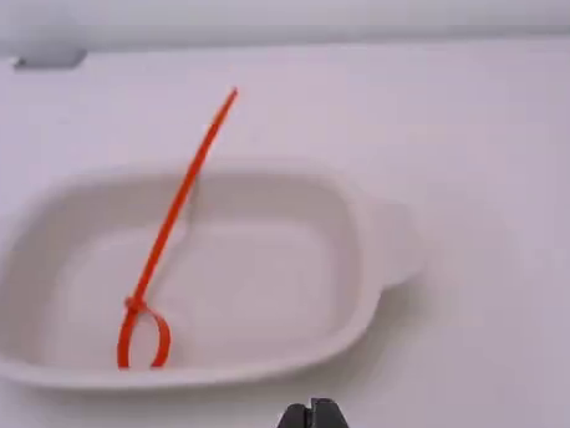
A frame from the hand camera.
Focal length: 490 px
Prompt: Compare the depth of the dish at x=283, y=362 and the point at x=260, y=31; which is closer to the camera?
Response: the dish at x=283, y=362

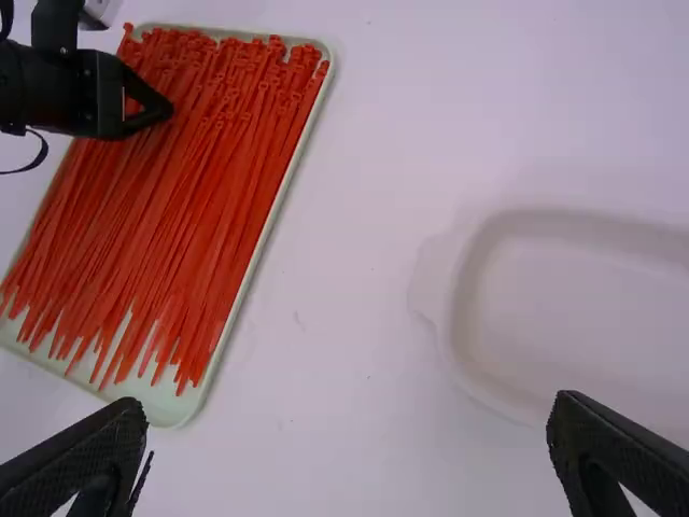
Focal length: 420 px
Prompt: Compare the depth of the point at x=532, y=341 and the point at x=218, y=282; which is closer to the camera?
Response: the point at x=532, y=341

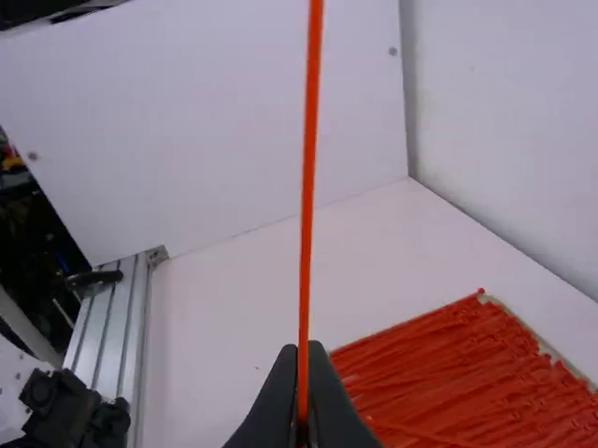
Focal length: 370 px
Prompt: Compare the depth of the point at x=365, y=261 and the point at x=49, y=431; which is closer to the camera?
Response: the point at x=49, y=431

